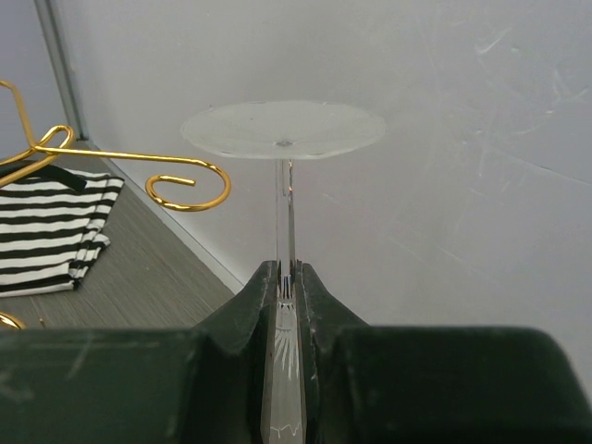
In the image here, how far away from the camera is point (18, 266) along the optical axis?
494 mm

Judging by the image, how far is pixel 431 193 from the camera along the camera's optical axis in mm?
276

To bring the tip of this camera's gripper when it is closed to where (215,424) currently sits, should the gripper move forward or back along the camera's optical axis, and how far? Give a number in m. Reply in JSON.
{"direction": "back", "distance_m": 0.104}

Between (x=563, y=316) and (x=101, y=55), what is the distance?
2.305 ft

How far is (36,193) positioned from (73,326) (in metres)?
0.299

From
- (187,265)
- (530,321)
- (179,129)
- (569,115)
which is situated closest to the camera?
(569,115)

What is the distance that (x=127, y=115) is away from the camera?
61.3 cm

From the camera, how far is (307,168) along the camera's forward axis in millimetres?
360

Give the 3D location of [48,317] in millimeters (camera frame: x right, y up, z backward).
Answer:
(-304, -115, -451)

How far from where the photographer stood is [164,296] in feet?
1.640

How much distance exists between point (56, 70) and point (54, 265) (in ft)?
1.485

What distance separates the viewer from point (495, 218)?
24.8 centimetres

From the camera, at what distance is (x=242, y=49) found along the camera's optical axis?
36.1cm

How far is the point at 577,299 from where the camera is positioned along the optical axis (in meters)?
0.230

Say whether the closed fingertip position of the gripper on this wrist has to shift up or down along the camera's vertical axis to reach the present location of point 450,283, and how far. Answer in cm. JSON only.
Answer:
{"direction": "down", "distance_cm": 2.8}

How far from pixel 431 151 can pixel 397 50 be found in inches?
2.94

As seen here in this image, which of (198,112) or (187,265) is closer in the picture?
(198,112)

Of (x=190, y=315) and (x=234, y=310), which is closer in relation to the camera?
(x=234, y=310)

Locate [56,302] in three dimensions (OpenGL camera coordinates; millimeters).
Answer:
(-306, -99, -470)

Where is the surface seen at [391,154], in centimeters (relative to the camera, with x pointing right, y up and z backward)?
(8.0, 5.7, -28.8)

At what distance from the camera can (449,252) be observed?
0.283 m

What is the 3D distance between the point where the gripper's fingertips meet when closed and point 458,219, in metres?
0.174

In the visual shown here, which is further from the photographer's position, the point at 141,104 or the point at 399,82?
the point at 141,104

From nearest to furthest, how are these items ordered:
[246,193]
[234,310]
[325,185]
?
[234,310], [325,185], [246,193]

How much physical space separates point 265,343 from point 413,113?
0.232 meters

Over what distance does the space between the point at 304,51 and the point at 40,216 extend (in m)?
0.508

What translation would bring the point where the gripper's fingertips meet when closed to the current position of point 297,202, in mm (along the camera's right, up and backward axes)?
(9, 44, -242)
